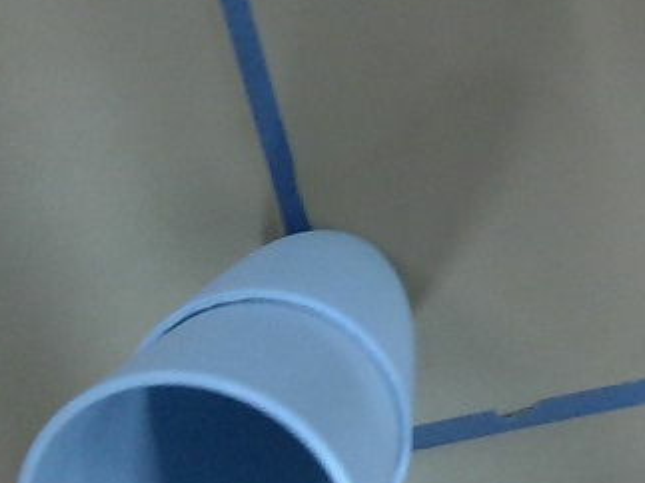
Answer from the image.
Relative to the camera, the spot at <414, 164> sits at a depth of 32.6 cm.
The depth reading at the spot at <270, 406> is 19.6 cm.
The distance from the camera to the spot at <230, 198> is 34.4 cm.
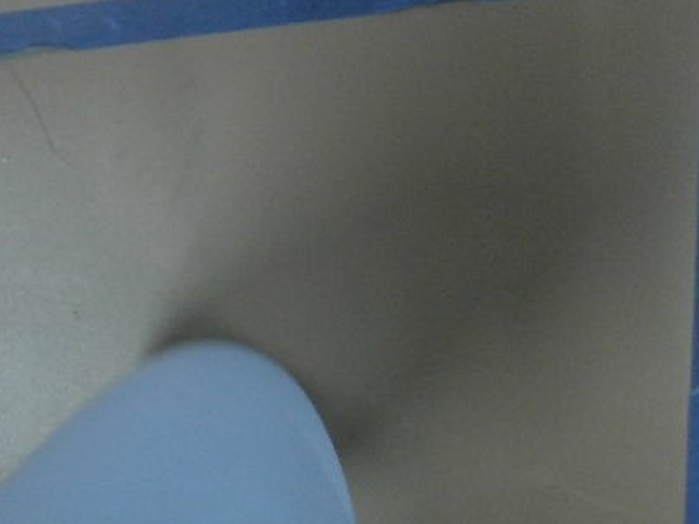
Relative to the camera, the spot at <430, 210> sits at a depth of 19.1 cm.
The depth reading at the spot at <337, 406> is 20.3 cm.
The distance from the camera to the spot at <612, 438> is 20.8 cm.
